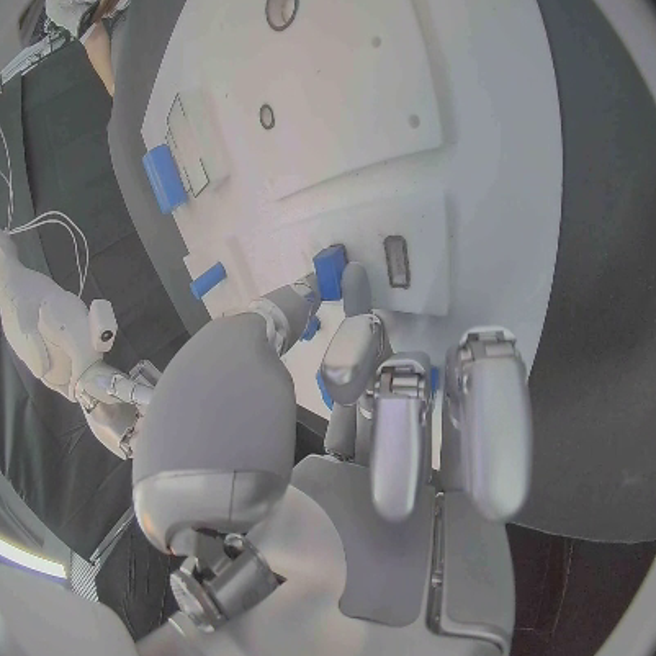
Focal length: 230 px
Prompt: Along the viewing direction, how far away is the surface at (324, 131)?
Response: 92 millimetres.

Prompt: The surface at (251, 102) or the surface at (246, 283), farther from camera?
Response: The surface at (246, 283).

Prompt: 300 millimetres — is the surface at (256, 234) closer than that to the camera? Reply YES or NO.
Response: YES.

